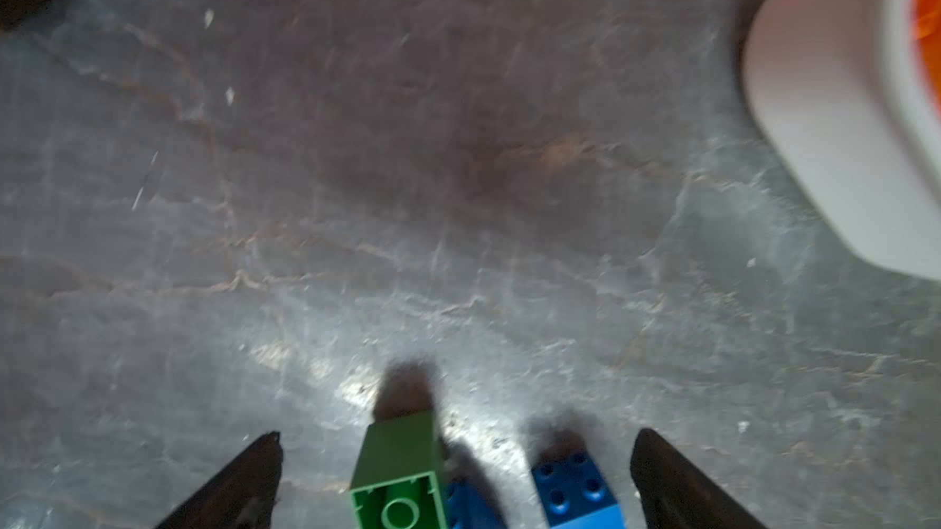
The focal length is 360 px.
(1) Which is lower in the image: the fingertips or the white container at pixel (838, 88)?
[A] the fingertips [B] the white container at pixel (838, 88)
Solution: A
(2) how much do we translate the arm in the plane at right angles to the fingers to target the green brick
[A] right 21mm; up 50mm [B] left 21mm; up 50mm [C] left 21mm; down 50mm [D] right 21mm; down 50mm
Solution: C
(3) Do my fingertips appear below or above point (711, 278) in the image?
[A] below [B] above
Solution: A
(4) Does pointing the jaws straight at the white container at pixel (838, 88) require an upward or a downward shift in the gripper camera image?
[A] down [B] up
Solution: B
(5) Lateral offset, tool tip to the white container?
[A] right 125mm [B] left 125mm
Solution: A
